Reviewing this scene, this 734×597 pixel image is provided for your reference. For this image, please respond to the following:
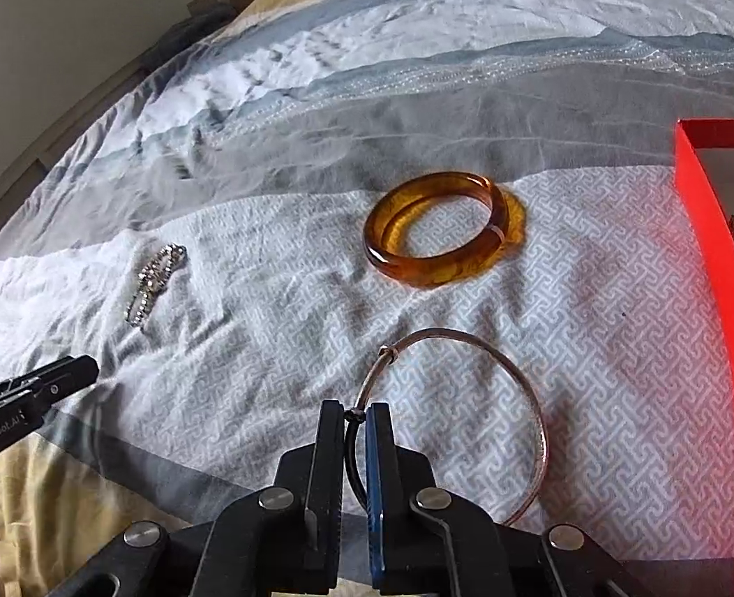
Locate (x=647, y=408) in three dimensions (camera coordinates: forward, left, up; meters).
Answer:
(0.122, -0.097, -0.037)

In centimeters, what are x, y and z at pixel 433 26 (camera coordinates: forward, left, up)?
(48.2, -9.0, 35.7)

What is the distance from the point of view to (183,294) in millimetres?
258

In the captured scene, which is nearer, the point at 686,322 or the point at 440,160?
the point at 686,322

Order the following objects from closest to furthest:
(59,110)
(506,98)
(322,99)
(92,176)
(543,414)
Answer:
(543,414)
(506,98)
(322,99)
(92,176)
(59,110)

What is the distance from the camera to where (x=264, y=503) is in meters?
0.07

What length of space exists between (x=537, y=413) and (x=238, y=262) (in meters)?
0.20

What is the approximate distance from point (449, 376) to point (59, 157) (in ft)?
5.75

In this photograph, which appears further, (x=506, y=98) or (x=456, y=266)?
(x=506, y=98)

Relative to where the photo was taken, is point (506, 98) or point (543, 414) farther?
point (506, 98)

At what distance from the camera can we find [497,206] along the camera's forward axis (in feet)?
0.66

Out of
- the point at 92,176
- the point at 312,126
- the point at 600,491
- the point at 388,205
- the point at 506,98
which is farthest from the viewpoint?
the point at 92,176

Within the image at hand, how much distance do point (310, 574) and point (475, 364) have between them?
11.3 centimetres

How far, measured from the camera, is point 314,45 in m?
0.60

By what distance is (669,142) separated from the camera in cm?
19.1

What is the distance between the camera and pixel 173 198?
0.37 meters

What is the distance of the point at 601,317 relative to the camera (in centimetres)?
15.0

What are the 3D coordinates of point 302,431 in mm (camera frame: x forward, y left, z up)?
(167, 26, -54)

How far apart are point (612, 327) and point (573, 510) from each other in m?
0.07

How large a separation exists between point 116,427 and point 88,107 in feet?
5.74

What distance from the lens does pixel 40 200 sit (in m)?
0.66

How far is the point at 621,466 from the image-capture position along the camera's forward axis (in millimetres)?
115

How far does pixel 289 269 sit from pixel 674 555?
22.4 cm
